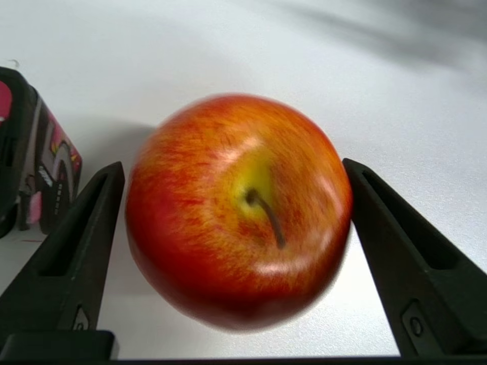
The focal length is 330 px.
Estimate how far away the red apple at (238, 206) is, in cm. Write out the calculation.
Actual span: about 7.1 cm
Edges: (209, 325), (266, 99)
Apparent span = sqrt((266 - 209)^2 + (325 - 99)^2) = 233 px
Distance from the camera = focal length * actual span / apparent span = 330 * 7.1 / 233 = 10.1 cm
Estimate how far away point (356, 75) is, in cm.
19.4
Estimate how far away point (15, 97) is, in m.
0.081
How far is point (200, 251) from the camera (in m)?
0.088
